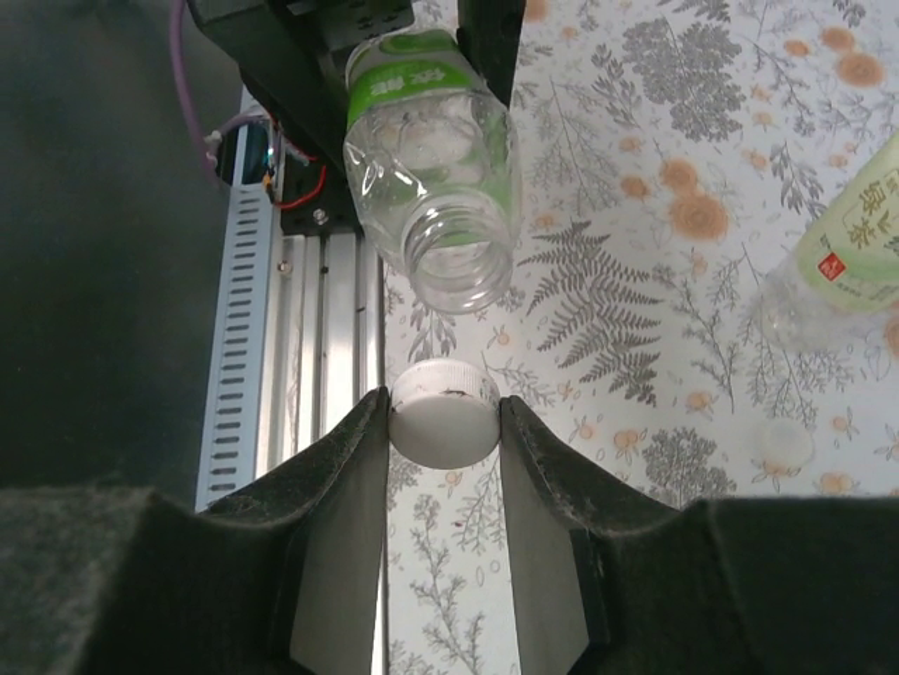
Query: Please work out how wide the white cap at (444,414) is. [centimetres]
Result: 3 cm
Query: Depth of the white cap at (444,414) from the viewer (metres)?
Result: 0.13 m
